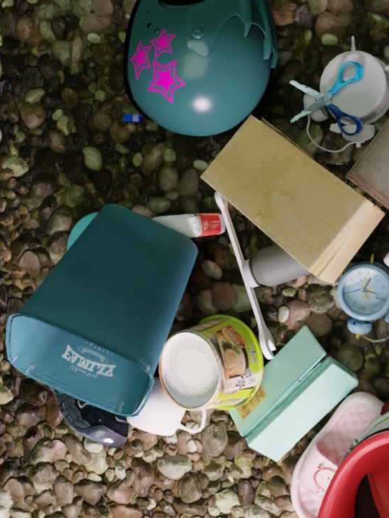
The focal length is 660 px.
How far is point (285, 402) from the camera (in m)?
0.970
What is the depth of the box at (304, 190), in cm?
93.3
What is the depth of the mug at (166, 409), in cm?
103.3
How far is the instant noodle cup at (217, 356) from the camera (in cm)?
98.9
